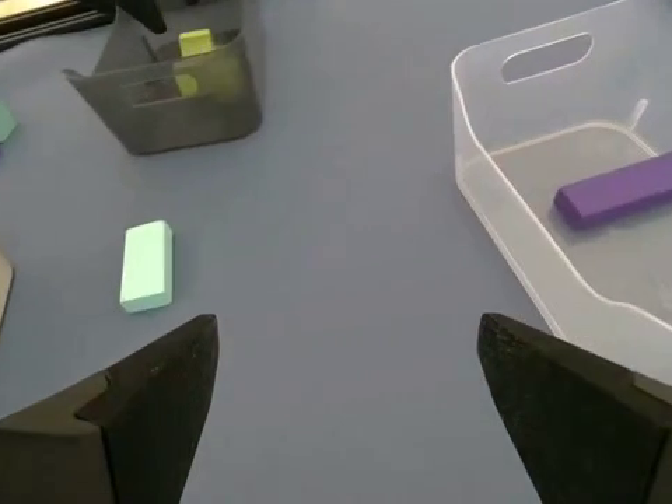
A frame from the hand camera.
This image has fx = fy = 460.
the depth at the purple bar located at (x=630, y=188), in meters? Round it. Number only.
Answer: 0.27
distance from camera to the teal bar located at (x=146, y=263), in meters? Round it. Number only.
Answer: 0.28
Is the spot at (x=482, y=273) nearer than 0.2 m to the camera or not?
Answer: No
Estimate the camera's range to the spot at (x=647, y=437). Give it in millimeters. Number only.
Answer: 63
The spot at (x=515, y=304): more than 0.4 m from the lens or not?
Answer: No
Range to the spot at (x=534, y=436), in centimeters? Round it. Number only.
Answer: 9
